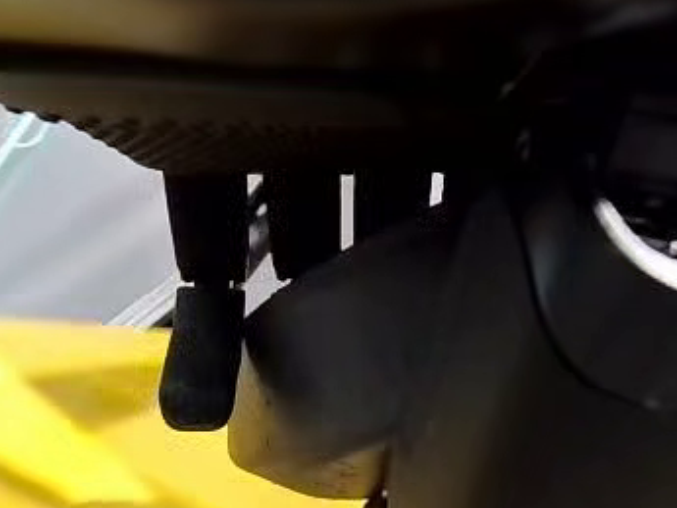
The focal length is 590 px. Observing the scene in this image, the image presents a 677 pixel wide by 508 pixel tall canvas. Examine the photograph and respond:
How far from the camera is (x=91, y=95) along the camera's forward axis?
0.062 metres

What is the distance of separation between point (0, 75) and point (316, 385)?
59 mm

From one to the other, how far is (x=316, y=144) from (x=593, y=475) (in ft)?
0.157

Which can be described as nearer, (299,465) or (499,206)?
(499,206)

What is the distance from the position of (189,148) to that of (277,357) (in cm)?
4.0

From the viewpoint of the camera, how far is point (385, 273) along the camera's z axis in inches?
3.24

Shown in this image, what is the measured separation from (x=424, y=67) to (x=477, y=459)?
4.1cm

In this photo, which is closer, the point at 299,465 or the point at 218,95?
the point at 218,95

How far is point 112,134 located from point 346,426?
0.052m

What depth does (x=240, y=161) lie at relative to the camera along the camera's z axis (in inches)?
3.36

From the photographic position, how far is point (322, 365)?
0.093 meters

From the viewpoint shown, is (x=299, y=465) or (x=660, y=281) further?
(x=299, y=465)

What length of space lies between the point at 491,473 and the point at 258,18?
0.167 ft

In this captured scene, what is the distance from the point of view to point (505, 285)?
0.058 m

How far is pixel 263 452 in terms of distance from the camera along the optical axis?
0.112 meters

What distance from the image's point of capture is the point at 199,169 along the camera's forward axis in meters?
0.094

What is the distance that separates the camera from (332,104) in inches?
2.41

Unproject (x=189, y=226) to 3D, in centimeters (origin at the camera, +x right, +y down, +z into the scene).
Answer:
(-3.2, -0.6, 12.8)

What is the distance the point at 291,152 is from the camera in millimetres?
79

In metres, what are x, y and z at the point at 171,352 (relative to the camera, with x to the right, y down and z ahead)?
(-0.034, 0.020, 0.123)

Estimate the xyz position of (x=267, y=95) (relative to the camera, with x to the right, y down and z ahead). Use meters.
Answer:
(-0.007, -0.016, 0.061)
